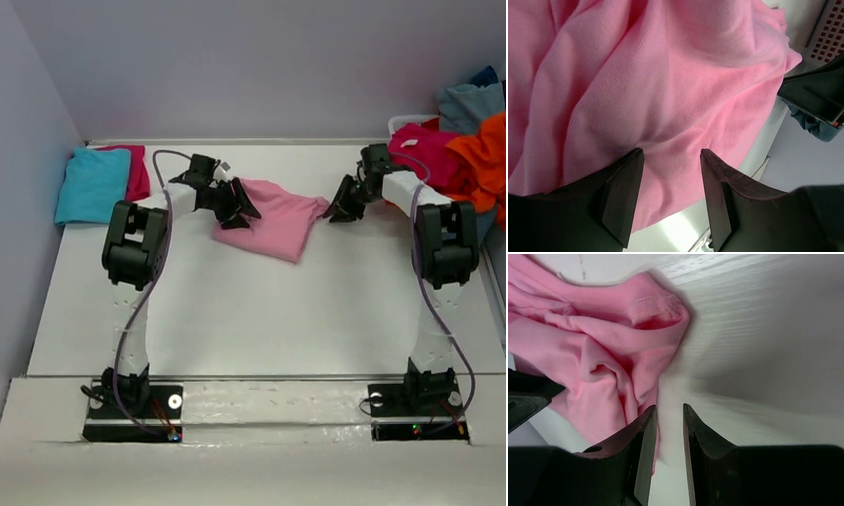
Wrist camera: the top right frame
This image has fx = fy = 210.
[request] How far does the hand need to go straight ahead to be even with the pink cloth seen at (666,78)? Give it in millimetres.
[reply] 16 millimetres.
